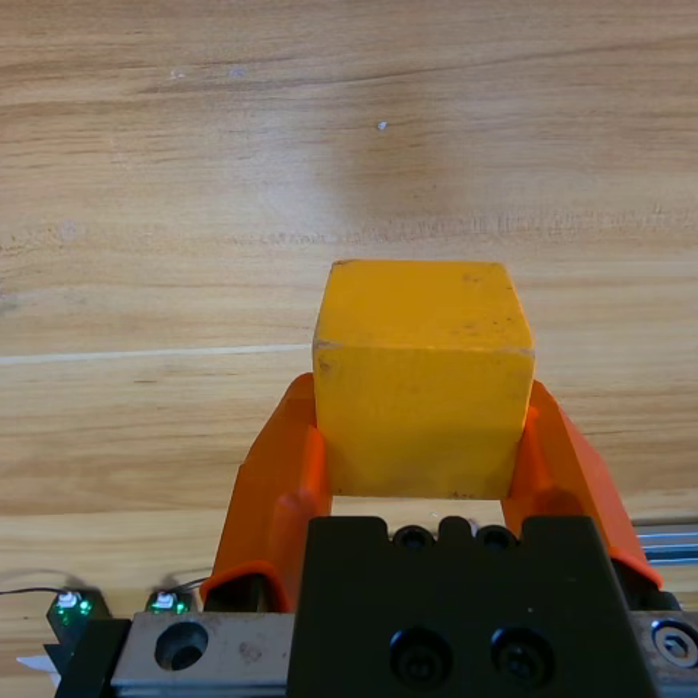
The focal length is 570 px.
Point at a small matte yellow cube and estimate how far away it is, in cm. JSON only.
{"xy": [423, 349], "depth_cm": 10.8}
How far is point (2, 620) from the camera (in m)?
0.326
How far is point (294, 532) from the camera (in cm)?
9.9
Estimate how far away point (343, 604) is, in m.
0.070
